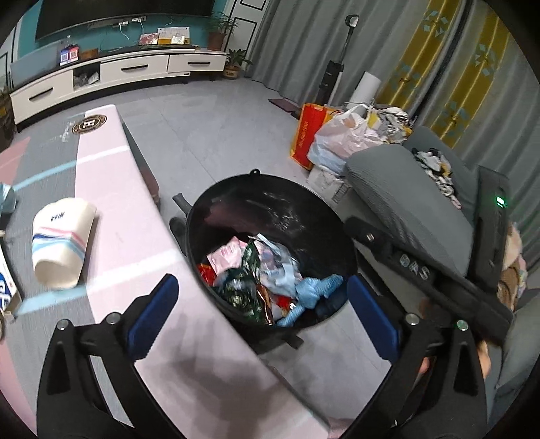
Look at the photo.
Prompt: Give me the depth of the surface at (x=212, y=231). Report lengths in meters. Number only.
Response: 0.334

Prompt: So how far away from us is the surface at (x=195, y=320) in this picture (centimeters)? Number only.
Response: 16.5

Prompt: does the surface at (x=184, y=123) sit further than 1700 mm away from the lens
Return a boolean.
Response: False

